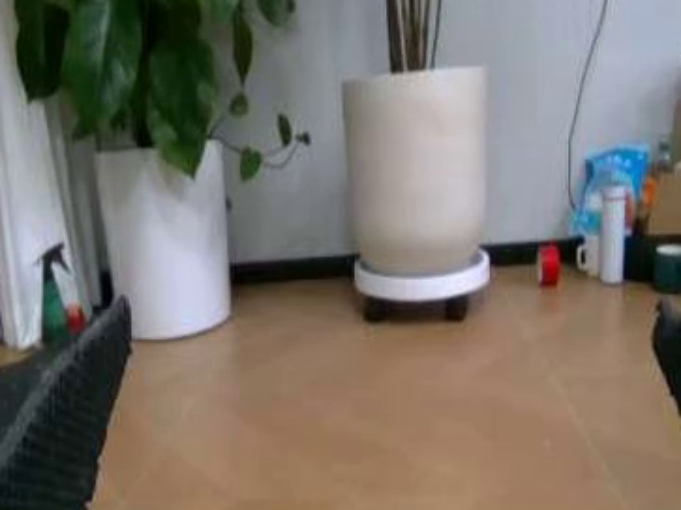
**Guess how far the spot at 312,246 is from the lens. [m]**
The estimated depth of the spot at 312,246 from the camera is 2.208m.

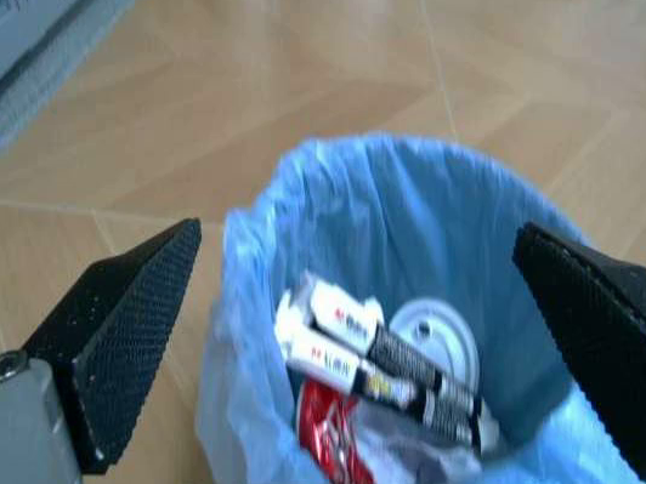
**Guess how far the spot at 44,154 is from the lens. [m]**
The estimated depth of the spot at 44,154 from the camera is 0.681m.

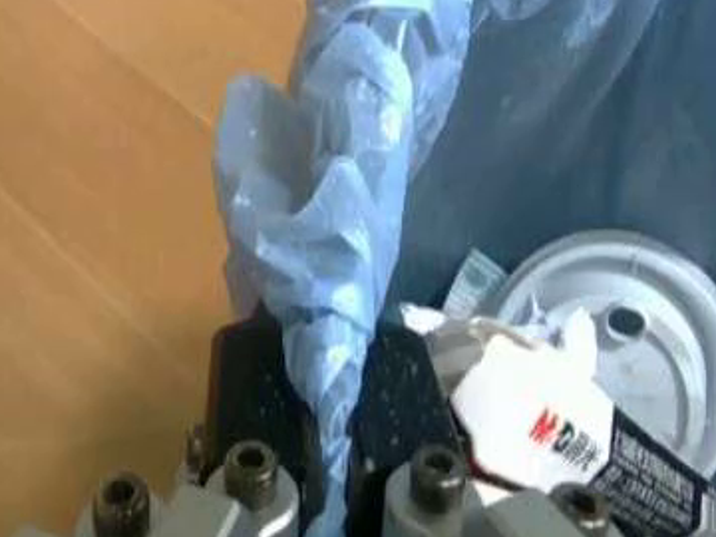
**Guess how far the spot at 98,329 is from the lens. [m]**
The estimated depth of the spot at 98,329 from the camera is 0.443m.

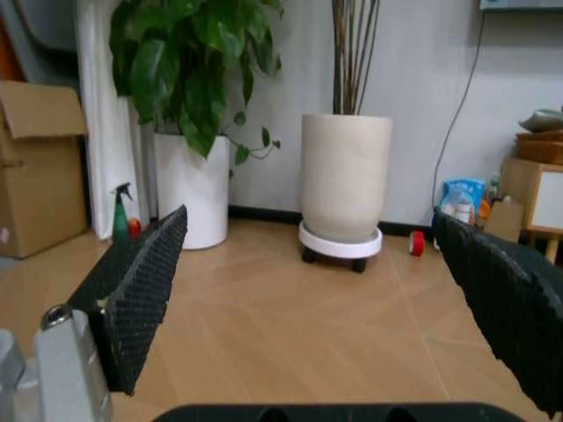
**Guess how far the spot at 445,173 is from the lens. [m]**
The estimated depth of the spot at 445,173 from the camera is 1.583m.

